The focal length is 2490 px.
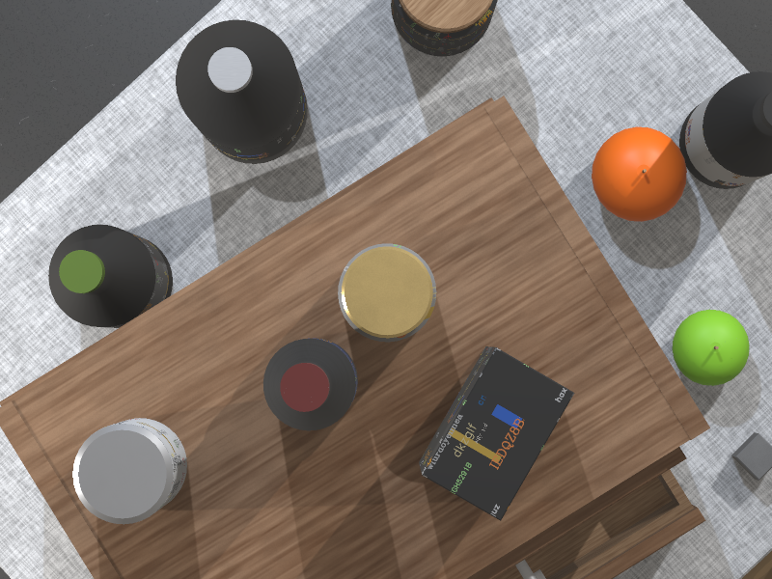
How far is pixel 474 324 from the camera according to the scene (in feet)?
5.762

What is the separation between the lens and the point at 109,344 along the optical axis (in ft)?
5.761

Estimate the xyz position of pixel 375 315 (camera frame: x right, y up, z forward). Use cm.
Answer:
(-0.7, -1.7, 166.2)

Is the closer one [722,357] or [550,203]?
[550,203]

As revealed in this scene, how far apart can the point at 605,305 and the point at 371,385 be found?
0.573ft

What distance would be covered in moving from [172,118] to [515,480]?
0.576 meters

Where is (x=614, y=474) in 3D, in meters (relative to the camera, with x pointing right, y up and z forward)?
(0.161, -0.130, 1.754)

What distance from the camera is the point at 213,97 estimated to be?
1754 millimetres

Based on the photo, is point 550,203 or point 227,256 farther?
point 227,256

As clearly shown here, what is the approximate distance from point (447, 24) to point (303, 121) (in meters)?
0.164

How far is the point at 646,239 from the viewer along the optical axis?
202.7 centimetres

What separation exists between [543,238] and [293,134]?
0.283 metres

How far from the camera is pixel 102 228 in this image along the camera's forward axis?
6.019ft

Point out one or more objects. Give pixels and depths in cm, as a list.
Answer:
- block (755, 455): 199.7 cm
- box (494, 431): 158.5 cm

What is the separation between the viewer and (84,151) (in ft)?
6.656

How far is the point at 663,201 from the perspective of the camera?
1969mm

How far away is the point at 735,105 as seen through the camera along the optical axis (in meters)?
1.811

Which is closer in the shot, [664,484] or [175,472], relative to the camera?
[175,472]
